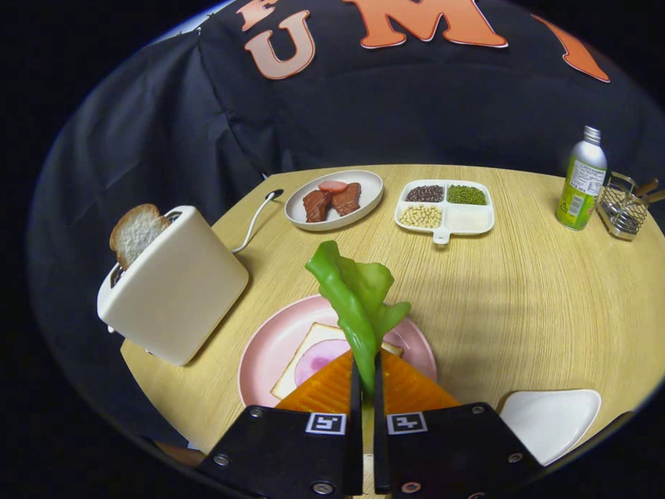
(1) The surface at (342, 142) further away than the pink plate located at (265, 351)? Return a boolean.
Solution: true
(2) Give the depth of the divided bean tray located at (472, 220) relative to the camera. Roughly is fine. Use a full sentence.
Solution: The distance from the camera to the divided bean tray located at (472, 220) comes out to 298 mm.
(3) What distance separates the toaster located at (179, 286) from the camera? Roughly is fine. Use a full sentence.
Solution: Looking through the camera, the toaster located at (179, 286) is about 251 mm away.
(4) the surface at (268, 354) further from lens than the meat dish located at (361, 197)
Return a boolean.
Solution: false
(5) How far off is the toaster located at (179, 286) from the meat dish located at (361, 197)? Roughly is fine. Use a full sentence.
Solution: The toaster located at (179, 286) lies at a distance from the meat dish located at (361, 197) of about 368 mm.
